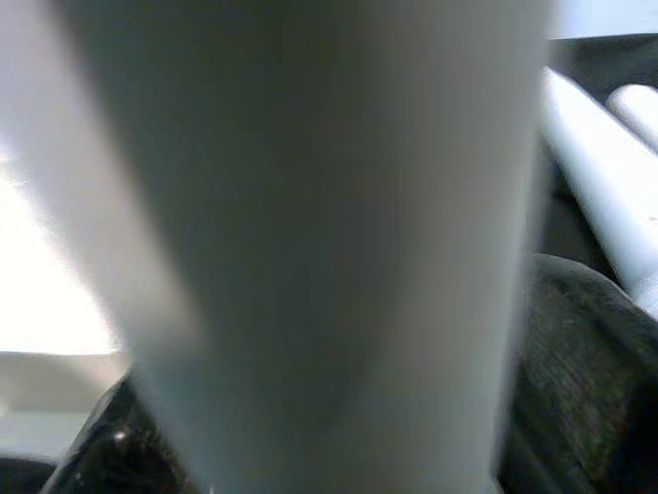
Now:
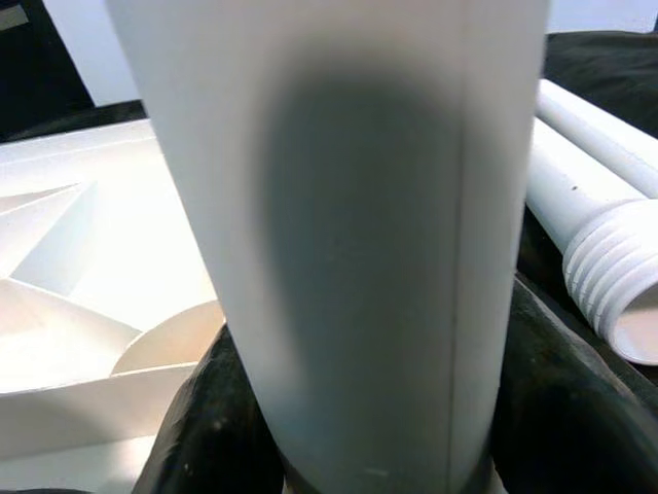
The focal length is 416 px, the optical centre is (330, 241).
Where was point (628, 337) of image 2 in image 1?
out of view
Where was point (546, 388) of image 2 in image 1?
on the gripper
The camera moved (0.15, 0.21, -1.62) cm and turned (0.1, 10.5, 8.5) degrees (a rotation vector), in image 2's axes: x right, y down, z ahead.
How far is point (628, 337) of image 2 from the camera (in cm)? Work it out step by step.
Same point in image 1: out of view, so can't triangulate
Depth ≈ 13.7 cm
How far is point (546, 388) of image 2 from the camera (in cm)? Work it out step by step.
Same point in image 1: it moves with the camera, so can't triangulate
Depth ≈ 5.6 cm
